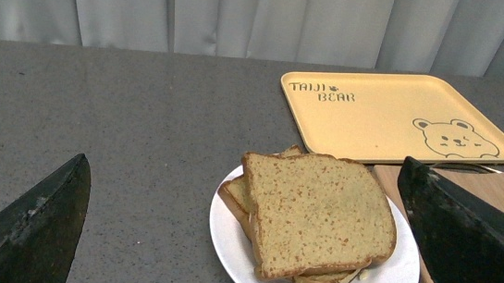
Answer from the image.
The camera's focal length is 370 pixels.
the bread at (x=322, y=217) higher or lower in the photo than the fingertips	lower
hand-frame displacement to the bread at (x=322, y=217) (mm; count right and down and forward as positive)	(96, 196, 161)
